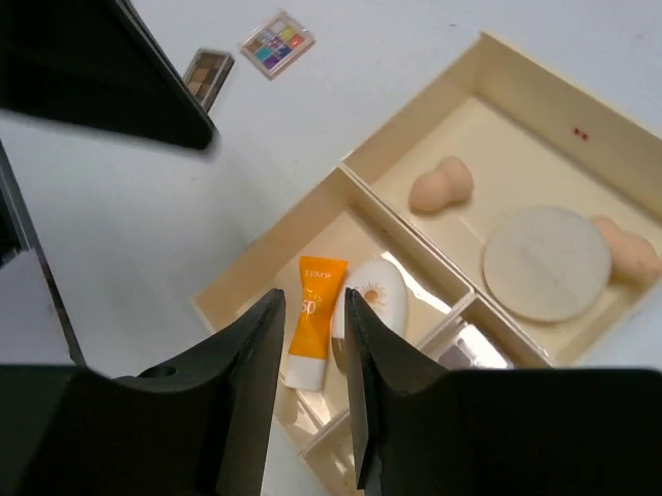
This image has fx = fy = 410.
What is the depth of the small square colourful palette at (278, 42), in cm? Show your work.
True span ≈ 7.2 cm
Endpoints: (255, 64), (299, 24)
Span in the image = sqrt((299 - 255)^2 + (64 - 24)^2) = 59 px
Distance from the camera = focal length * true span / span in the image = 410 * 7.2 / 59 = 50.0 cm
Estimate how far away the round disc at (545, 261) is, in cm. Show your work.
True span ≈ 8.6 cm
Endpoints: (503, 223), (592, 304)
Span in the image = sqrt((592 - 503)^2 + (304 - 223)^2) = 120 px
Distance from the camera = focal length * true span / span in the image = 410 * 8.6 / 120 = 29.4 cm
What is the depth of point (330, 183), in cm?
34.0
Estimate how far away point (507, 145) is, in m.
0.372
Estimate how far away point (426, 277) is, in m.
0.351
